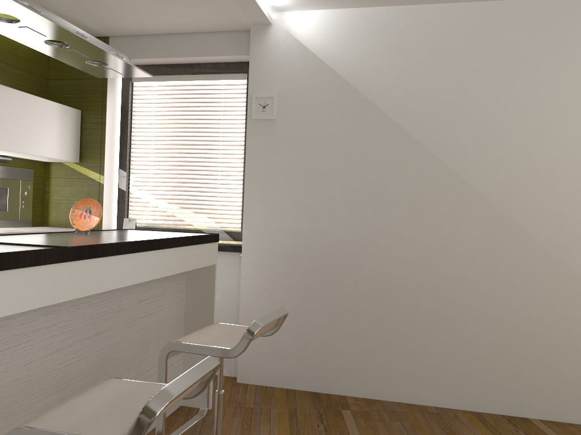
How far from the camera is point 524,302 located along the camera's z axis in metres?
3.31

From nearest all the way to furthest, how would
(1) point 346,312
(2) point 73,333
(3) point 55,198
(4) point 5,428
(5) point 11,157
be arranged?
(4) point 5,428 → (2) point 73,333 → (1) point 346,312 → (5) point 11,157 → (3) point 55,198

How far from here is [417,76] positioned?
346 cm

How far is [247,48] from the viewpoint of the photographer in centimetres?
386

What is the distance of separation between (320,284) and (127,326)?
146cm

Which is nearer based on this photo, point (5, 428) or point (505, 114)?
point (5, 428)

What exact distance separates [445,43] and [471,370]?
7.27 feet

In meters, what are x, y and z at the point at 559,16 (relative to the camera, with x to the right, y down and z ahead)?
(1.74, -1.31, 3.26)

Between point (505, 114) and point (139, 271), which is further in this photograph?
point (505, 114)

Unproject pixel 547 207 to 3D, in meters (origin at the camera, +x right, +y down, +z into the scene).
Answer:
(1.67, -0.07, 3.27)

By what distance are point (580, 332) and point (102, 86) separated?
13.0ft

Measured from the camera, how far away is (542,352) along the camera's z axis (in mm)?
3283

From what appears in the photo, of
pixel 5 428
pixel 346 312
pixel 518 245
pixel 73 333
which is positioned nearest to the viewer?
pixel 5 428

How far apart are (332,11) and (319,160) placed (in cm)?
107

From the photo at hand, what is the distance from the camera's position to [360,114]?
3.55 meters

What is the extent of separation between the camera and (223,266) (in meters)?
3.90

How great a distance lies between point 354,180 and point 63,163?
2.46 meters

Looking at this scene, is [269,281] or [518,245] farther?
[269,281]

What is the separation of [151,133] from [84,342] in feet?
37.1

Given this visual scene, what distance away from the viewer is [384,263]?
3.51 m

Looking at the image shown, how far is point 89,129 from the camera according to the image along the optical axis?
4.16 m

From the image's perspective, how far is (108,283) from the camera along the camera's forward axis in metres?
2.06

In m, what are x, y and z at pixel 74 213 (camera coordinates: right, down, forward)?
(-1.16, -0.02, 2.71)
